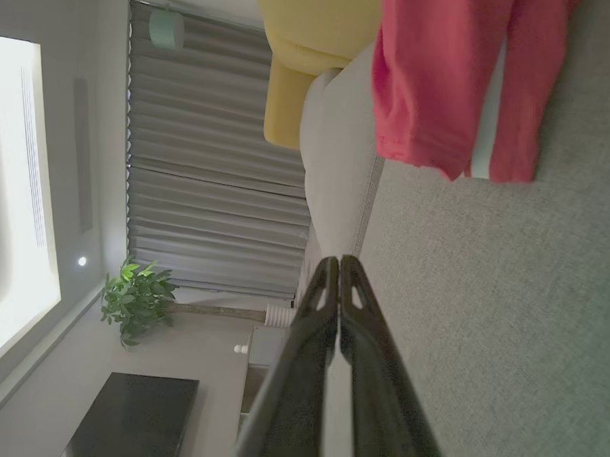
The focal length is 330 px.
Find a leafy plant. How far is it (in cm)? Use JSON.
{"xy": [138, 292], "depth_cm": 307.8}
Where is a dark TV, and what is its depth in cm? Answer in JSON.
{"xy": [135, 420], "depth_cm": 233.3}
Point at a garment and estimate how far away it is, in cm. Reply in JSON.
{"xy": [475, 14], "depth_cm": 13.7}
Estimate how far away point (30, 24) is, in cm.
218.1
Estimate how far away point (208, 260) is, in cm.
390.3
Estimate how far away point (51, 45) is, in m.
2.41
